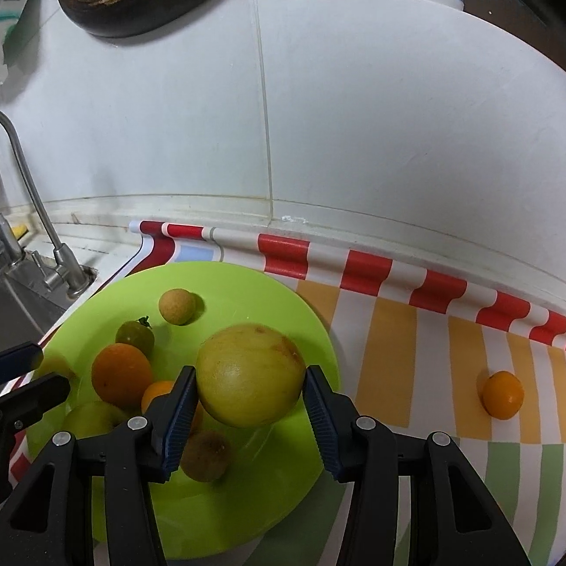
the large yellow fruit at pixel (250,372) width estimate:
1.8 inches
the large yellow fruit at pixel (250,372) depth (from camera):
3.9 inches
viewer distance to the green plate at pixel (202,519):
3.8 inches
